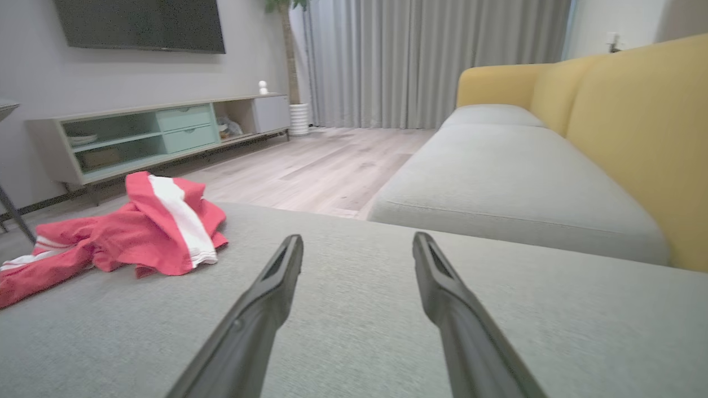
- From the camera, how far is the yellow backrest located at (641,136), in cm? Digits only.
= 66.5
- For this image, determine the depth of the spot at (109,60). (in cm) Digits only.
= 184.1
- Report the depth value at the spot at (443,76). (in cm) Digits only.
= 327.3
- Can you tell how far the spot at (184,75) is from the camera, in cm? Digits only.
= 233.7
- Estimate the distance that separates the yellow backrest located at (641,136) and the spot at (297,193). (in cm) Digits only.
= 140.3
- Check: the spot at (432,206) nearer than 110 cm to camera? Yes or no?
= yes
